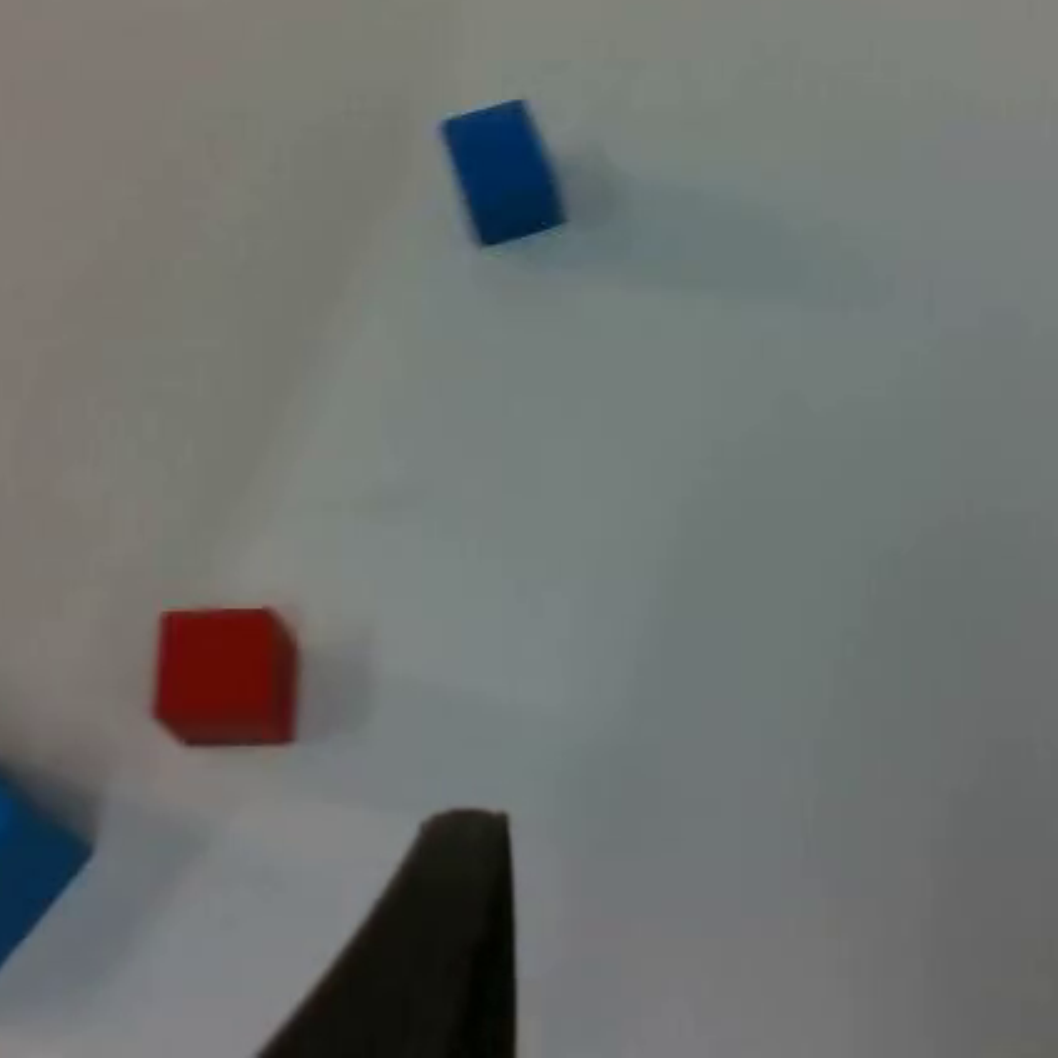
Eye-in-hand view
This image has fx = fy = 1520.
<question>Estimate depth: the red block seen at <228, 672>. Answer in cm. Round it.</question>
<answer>38 cm</answer>
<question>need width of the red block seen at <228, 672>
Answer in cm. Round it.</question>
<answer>4 cm</answer>
